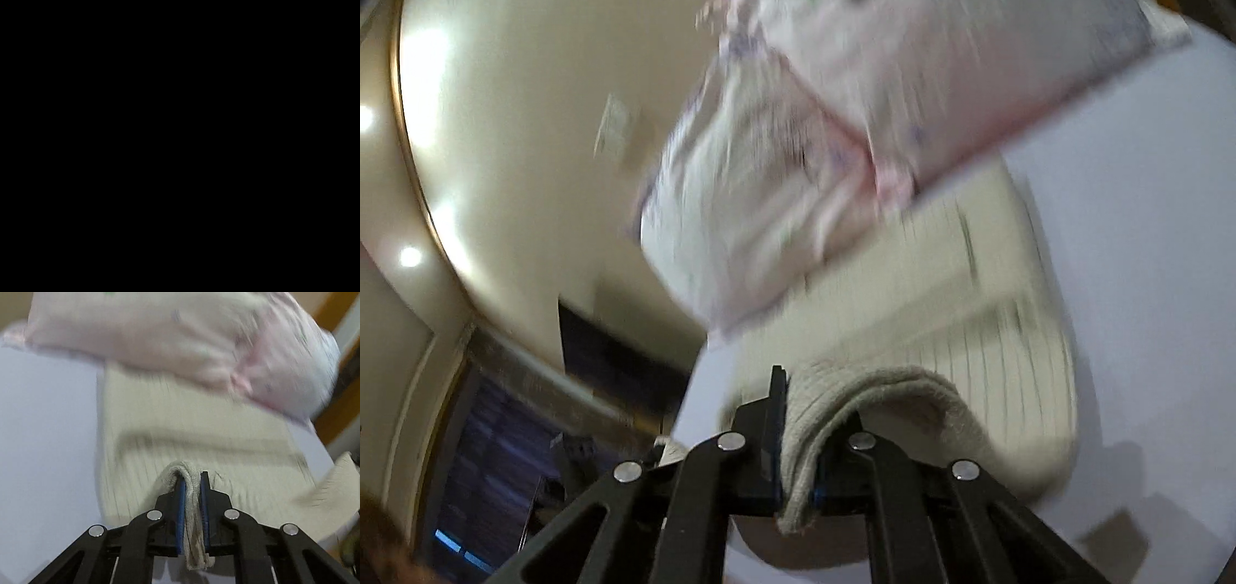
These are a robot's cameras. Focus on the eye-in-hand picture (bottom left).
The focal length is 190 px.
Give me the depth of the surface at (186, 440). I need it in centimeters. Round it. The surface at (186, 440) sits about 31cm away.
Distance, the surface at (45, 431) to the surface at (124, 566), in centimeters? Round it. I'd say 22cm.
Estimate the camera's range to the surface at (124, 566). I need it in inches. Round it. Somewhere near 2in.
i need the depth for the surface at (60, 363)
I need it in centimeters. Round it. I'd estimate 29cm.
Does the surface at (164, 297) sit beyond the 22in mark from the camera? no
